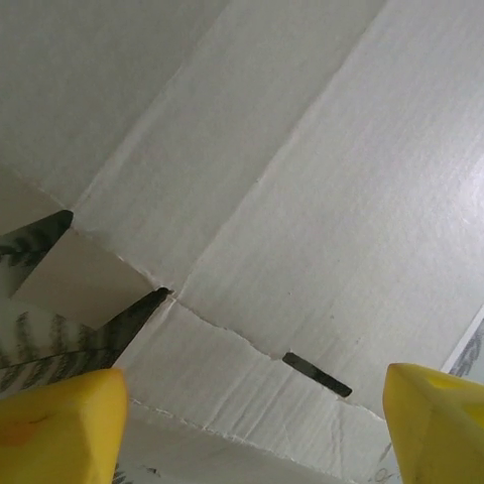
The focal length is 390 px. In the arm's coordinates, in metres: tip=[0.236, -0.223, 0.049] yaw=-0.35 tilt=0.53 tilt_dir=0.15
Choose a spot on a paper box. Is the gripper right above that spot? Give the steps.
Paper box: pixel (332, 184)
Where the gripper would land: (201, 329)
Offset right in the image ≈ 0.050 m
Offset up in the image ≈ 0.045 m
Image right, in the arm's axes = (cos(yaw), sin(yaw)) = (cos(-0.35), sin(-0.35)) = (0.939, -0.343)
Image up, in the arm's axes = (-sin(yaw), cos(yaw)) = (0.343, 0.939)
Move = offset right × image right + offset up × image up = 0.050 × (0.939, -0.343) + 0.045 × (0.343, 0.939) = (0.062, 0.025) m
Goal = tip + move = (0.236, -0.223) + (0.062, 0.025) = (0.298, -0.198) m
Distance to move = √(0.062² + 0.025²) = 0.067 m
Lined up (within 0.02 m)? 0.067 ≥ 0.02, so no
